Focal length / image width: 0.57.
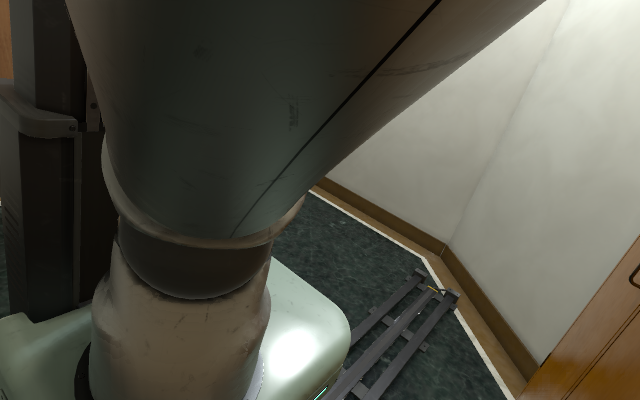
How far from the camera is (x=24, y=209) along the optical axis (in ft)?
1.055

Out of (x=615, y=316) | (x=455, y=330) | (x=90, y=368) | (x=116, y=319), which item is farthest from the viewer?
(x=455, y=330)

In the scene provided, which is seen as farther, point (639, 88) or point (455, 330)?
point (455, 330)

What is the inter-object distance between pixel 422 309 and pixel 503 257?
495mm

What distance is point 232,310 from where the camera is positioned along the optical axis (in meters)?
0.296

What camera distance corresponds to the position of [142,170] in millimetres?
113

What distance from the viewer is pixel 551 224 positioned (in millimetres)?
1648

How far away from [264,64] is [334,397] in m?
1.366

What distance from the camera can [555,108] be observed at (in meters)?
1.750

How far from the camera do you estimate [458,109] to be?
2176 mm

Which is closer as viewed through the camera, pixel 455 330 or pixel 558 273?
pixel 558 273

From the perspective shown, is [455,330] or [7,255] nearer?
[7,255]

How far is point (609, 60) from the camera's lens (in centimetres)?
153.1

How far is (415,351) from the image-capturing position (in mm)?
1532

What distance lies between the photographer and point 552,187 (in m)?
1.681

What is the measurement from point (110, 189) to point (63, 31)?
18.1 centimetres

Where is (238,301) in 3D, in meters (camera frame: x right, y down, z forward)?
(-0.065, 0.081, 0.298)

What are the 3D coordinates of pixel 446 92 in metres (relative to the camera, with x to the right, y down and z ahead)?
(0.743, -0.631, 2.197)

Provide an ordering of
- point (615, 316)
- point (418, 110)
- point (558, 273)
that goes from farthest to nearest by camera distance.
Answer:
point (418, 110), point (558, 273), point (615, 316)

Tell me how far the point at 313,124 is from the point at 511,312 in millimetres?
2004

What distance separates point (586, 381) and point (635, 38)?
1.346 meters

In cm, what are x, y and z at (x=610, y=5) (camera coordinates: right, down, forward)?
(122.3, -81.9, 157.6)

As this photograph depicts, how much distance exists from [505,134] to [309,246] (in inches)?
48.71
